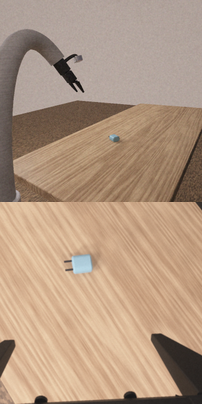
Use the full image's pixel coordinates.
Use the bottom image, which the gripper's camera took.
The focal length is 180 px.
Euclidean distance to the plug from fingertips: 0.27 meters
